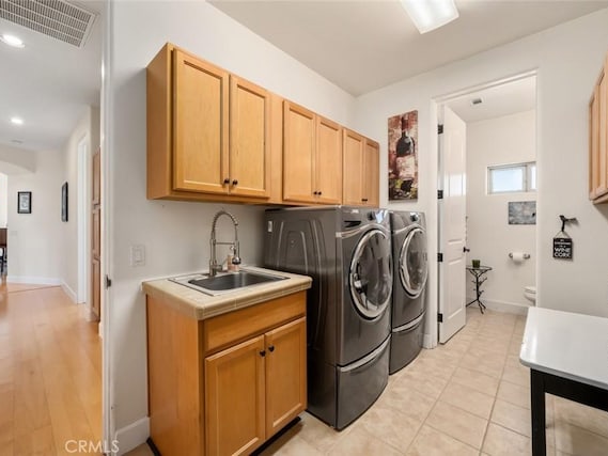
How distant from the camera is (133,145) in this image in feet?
5.24

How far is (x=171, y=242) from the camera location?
1.76 metres

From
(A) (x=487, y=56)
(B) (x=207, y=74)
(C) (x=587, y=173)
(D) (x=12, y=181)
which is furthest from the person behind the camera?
(D) (x=12, y=181)

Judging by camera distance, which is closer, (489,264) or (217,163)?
(217,163)

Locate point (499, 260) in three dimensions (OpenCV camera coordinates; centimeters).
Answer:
(288, 47, 403)

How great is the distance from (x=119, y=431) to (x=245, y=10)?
2894 millimetres

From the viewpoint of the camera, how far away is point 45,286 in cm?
517

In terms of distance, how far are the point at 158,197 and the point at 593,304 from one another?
3.08 meters

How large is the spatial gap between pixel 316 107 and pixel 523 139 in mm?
3130

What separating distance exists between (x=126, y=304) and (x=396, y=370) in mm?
2165

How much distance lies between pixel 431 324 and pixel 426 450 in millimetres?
1456

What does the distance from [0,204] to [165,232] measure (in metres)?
9.51

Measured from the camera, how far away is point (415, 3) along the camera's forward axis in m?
1.87

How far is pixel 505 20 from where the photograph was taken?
213cm

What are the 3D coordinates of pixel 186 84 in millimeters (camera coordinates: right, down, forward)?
(-639, -777, 1450)

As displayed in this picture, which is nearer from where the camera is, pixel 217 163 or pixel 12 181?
pixel 217 163

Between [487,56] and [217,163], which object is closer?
[217,163]

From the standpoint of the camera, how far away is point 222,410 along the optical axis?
1.27 metres

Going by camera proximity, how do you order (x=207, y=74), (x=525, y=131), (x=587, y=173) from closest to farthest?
(x=207, y=74) < (x=587, y=173) < (x=525, y=131)

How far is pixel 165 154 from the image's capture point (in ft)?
4.67

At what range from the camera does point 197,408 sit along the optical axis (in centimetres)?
119

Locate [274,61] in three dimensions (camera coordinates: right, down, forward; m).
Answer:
(-0.27, -1.51, 2.44)

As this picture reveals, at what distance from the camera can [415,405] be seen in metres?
1.93
